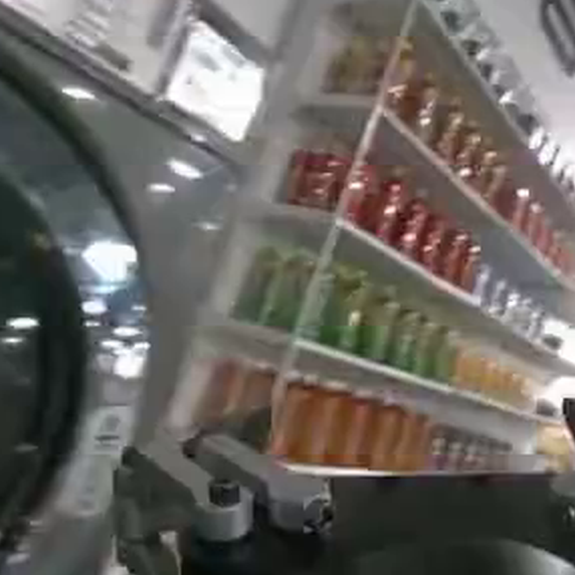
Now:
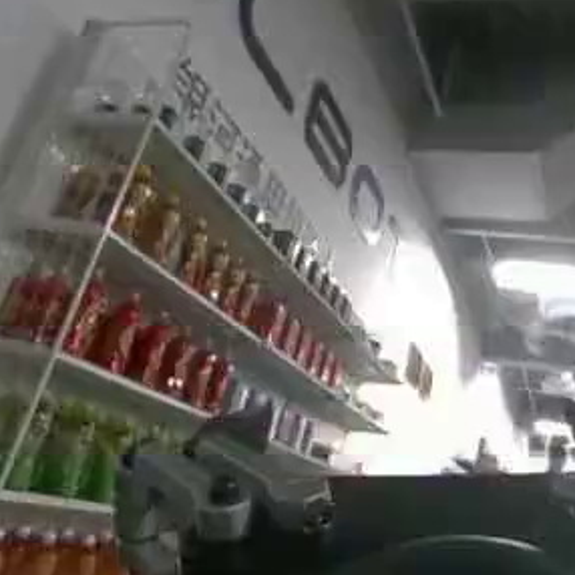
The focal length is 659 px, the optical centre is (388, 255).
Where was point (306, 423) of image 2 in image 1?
[538, 314]
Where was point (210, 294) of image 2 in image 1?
[460, 175]
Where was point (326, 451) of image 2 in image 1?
[558, 341]
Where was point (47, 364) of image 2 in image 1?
[329, 230]
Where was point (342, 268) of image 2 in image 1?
[573, 160]
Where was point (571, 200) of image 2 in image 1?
out of view
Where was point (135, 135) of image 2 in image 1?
[400, 9]
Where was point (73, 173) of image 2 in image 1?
[339, 53]
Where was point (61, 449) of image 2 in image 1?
[337, 309]
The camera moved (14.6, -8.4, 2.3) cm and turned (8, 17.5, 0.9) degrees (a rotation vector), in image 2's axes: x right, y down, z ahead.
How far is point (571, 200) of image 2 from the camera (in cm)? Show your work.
In image 1: out of view, so can't triangulate
Depth by eye: about 564.0 cm
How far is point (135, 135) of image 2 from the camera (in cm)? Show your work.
In image 1: (400, 9)
Lens distortion: small
With the camera's turn undone = (400, 9) rotated by (-8, -17.5, -0.9) degrees = (194, 103)
Parallax in x = 194 - 135 = 59 px
Pixels from centre = 194 - 388 = -194 px
Depth = (focal length * move right - pixels from centre * move ahead) / parallax = (659 * 14.6 - (-194) * 2.3) / 59 = (9621.4 - (-446.2)) / 59 = 10067.6 / 59 = 170.6 cm
